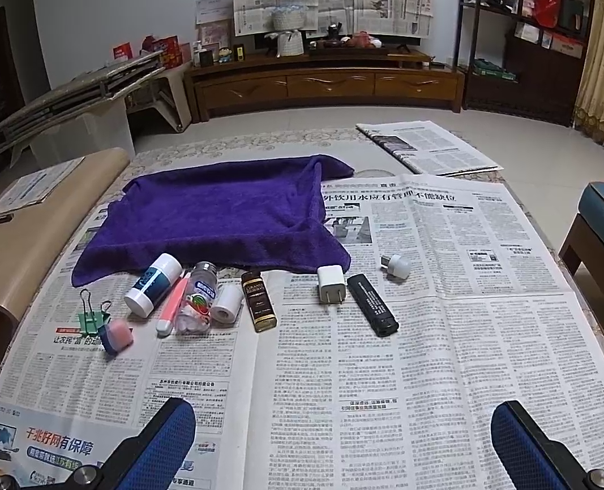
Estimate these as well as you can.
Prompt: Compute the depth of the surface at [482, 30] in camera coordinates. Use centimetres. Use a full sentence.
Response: The z-distance from the camera to the surface at [482, 30] is 205.5 centimetres.

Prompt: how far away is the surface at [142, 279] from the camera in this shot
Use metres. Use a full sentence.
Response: In camera coordinates, the surface at [142, 279] has a depth of 0.374 metres.

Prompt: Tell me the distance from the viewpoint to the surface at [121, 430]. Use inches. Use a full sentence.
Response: From the lens, the surface at [121, 430] is about 10.5 inches away.

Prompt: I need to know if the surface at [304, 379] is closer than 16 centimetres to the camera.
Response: nope

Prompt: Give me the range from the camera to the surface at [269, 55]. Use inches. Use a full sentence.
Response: From the viewpoint of this photo, the surface at [269, 55] is 80.8 inches away.

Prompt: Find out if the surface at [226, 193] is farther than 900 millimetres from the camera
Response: nope

